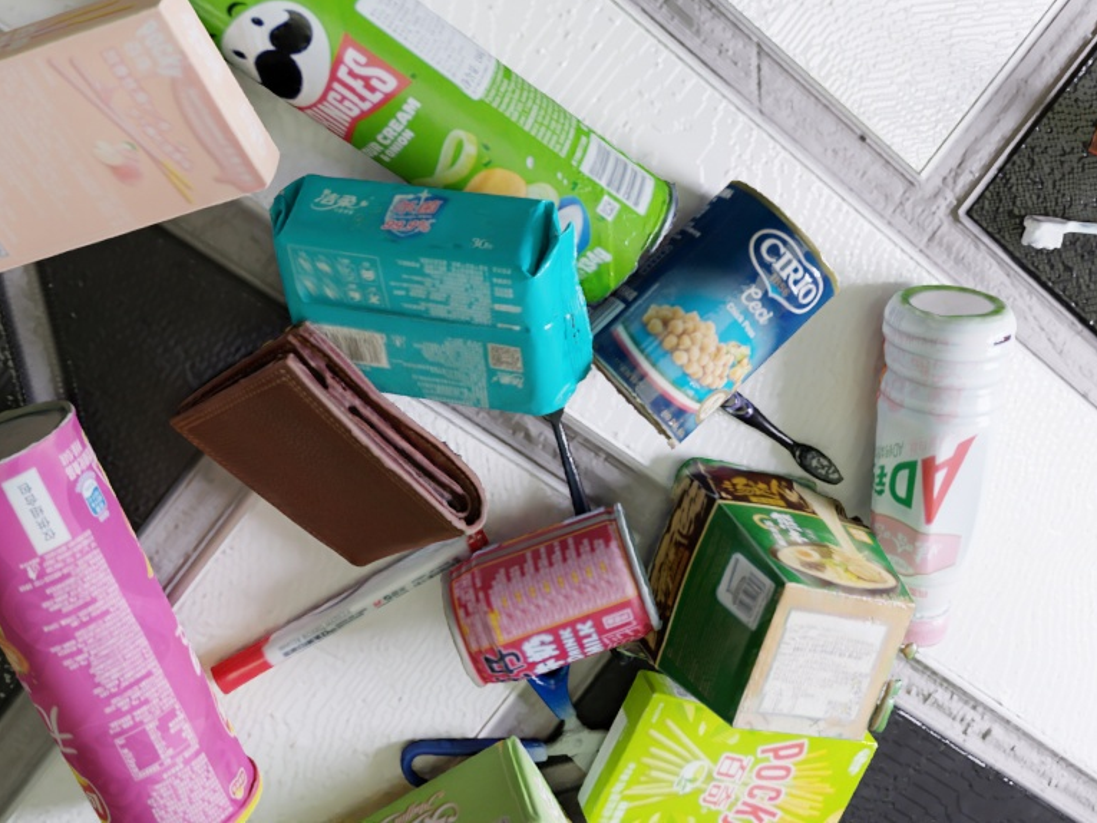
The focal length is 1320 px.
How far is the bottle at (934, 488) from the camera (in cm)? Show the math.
Edge pixels: (950, 285), (925, 648)
True size across the line of sight ~ 19.5 cm
Size in pixels = sqrt((950 - 925)**2 + (648 - 285)**2) = 364 px
Distance from the camera = focal length * true size / size in pixels = 1320 * 19.5 / 364 = 70.7 cm
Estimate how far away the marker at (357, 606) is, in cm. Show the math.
Edge pixels: (216, 683), (466, 538)
True size across the line of sight ~ 14.3 cm
Size in pixels = sqrt((466 - 216)**2 + (683 - 538)**2) = 289 px
Distance from the camera = focal length * true size / size in pixels = 1320 * 14.3 / 289 = 65.3 cm
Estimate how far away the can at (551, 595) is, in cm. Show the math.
Edge pixels: (452, 631), (641, 565)
True size across the line of sight ~ 9.8 cm
Size in pixels = sqrt((641 - 452)**2 + (631 - 565)**2) = 200 px
Distance from the camera = focal length * true size / size in pixels = 1320 * 9.8 / 200 = 64.7 cm
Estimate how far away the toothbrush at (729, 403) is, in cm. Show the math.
Edge pixels: (605, 311), (841, 483)
True size across the line of sight ~ 15.1 cm
Size in pixels = sqrt((841 - 605)**2 + (483 - 311)**2) = 292 px
Distance from the camera = focal length * true size / size in pixels = 1320 * 15.1 / 292 = 68.3 cm
